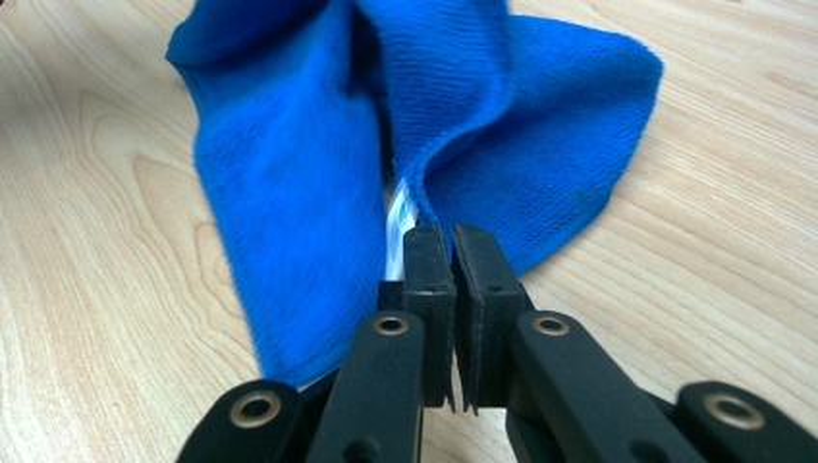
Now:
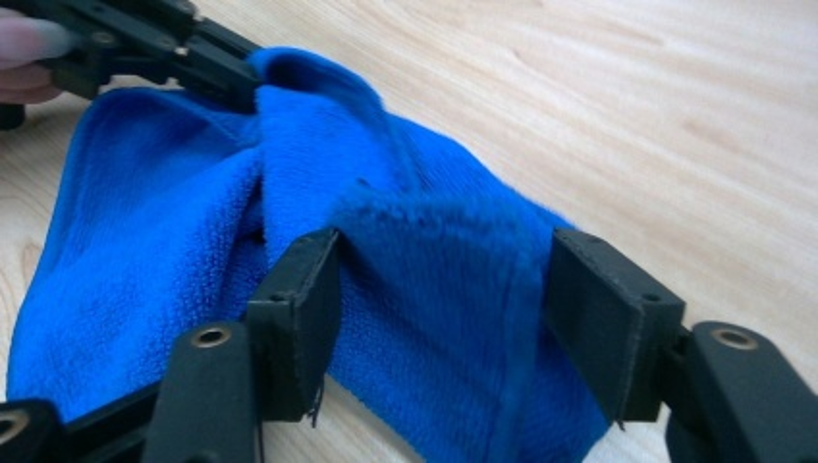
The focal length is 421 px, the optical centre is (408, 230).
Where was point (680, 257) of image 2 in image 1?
[766, 188]
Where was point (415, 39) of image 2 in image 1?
out of view
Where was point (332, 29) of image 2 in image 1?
out of view
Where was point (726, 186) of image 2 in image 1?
[810, 129]
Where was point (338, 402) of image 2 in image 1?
hidden
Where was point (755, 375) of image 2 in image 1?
on the gripper
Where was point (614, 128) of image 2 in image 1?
[695, 76]
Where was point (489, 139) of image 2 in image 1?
hidden
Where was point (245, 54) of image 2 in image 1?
out of view
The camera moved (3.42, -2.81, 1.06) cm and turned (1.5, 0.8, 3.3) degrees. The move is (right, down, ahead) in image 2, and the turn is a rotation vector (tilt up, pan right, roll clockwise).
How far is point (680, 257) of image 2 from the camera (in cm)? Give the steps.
In image 1: (766, 188)
Lens distortion: small
With the camera's turn undone = (766, 188) rotated by (-1.5, -0.8, -3.3) degrees = (752, 179)
Shift in y = 179 - 257 = -78 px
Pixels from centre = 179 - 230 = -51 px
Depth = (focal length · move down - pixels from centre · move ahead) / shift = (421 · (-2.81) - (-51) · 1.06) / (-78) = (-1183.01 - (-54.06)) / (-78) = -1128.95 / (-78) = 14.5 cm
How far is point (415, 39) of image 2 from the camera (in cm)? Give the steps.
In image 1: out of view, so can't triangulate
Estimated depth ≈ 24.0 cm
